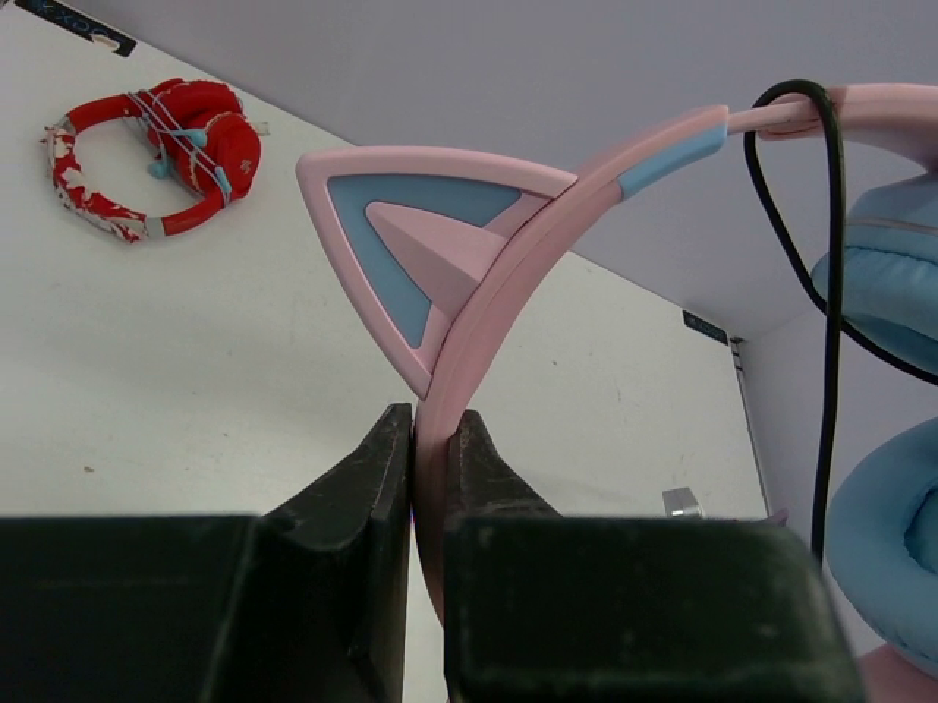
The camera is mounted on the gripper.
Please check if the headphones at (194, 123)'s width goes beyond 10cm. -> yes
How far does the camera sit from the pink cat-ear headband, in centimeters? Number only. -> 10.8
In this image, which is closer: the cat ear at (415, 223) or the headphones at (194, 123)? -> cat ear
